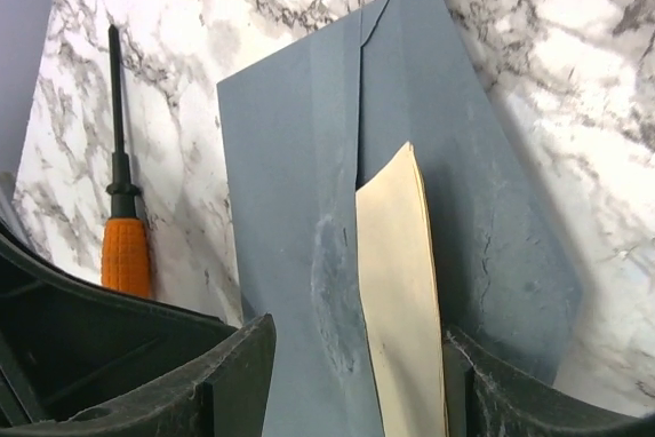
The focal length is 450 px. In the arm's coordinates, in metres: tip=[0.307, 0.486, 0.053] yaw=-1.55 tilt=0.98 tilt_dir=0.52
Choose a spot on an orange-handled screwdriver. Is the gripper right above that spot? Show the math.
Orange-handled screwdriver: pixel (125, 263)
Spot straight below the gripper: (383, 320)
Gap right in the picture ≈ -0.184 m
Gap up in the picture ≈ 0.019 m
Picture right, in the arm's axes = (cos(yaw), sin(yaw)) = (cos(-1.55), sin(-1.55)) = (0.021, -1.000)
Picture up, in the arm's axes = (-sin(yaw), cos(yaw)) = (1.000, 0.021)
Move = gap right × picture right + gap up × picture up = -0.184 × (0.021, -1.000) + 0.019 × (1.000, 0.021) = (0.015, 0.184) m
Goal = tip + move = (0.307, 0.486) + (0.015, 0.184) = (0.322, 0.670) m
Length of the move = √(0.015² + 0.184²) = 0.185 m
Lined up (within 0.02 m)? 0.185 ≥ 0.02, so no
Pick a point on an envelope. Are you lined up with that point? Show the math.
Envelope: pixel (317, 117)
Spot straight below the gripper: (383, 320)
Gap right in the picture ≈ -0.039 m
Gap up in the picture ≈ 0.083 m
Picture right, in the arm's axes = (cos(yaw), sin(yaw)) = (cos(-1.55), sin(-1.55)) = (0.021, -1.000)
Picture up, in the arm's axes = (-sin(yaw), cos(yaw)) = (1.000, 0.021)
Move = gap right × picture right + gap up × picture up = -0.039 × (0.021, -1.000) + 0.083 × (1.000, 0.021) = (0.082, 0.041) m
Goal = tip + move = (0.307, 0.486) + (0.082, 0.041) = (0.389, 0.527) m
Length of the move = √(0.082² + 0.041²) = 0.092 m
Lined up (within 0.02 m)? 0.092 ≥ 0.02, so no
